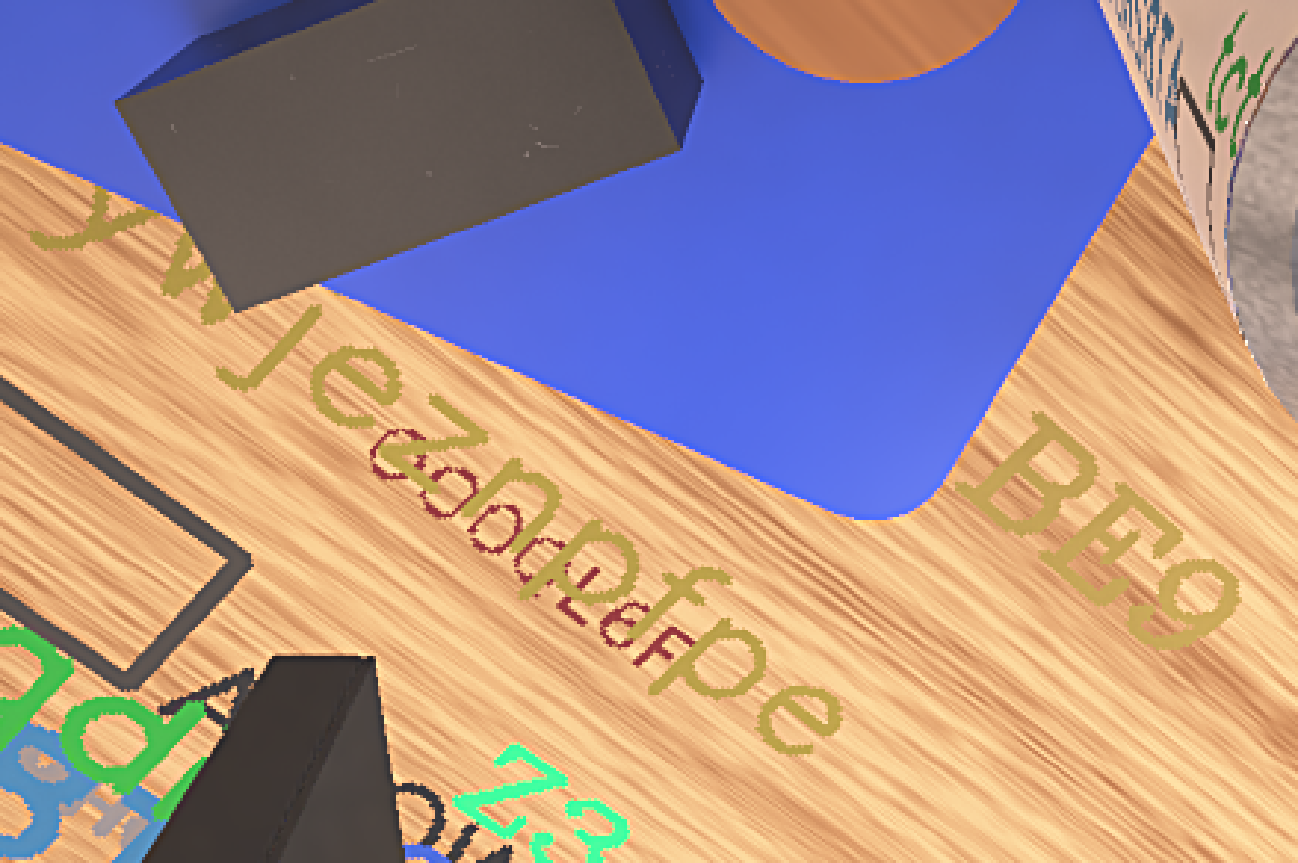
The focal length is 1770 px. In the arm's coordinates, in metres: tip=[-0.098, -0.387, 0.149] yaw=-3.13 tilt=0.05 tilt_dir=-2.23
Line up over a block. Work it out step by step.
Block: at (418, 99)
Going straight down, the gripper lands at: (915, 129)
Offset right in the image: about -0.067 m
Offset up in the image: about 0.015 m
Image right, in the arm's axes = (cos(yaw), sin(yaw)) = (cos(-3.13), sin(-3.13)) = (-1.000, -0.012)
Image up, in the arm's axes = (-sin(yaw), cos(yaw)) = (0.012, -1.000)
Move = offset right * image right + offset up * image up = -0.067 * (-1.000, -0.012) + 0.015 * (0.012, -1.000) = (0.067, -0.014) m
Goal = tip + move = (-0.098, -0.387) + (0.067, -0.014) = (-0.031, -0.401) m
Length of the move = sqrt(0.067^2 + (-0.014)^2) = 0.068 m
Lined up to begin with (within 0.02 m)? 0.068 >= 0.02, so no
